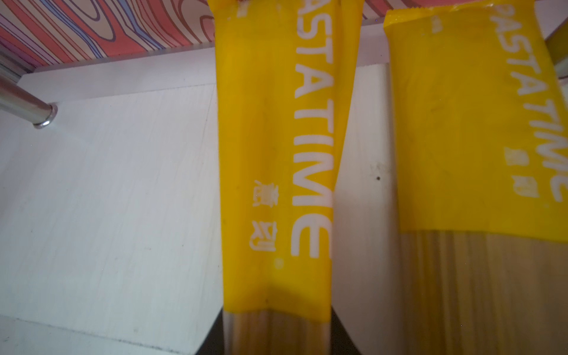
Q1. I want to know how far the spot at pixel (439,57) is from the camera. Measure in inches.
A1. 4.9

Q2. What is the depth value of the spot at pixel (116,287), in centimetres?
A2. 14.2

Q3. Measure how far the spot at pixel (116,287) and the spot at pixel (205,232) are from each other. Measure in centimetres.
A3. 7.4

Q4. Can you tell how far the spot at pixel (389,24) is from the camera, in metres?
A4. 0.154

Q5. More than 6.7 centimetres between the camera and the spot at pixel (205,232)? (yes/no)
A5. yes

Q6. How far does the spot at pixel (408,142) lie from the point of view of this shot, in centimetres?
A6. 11.7

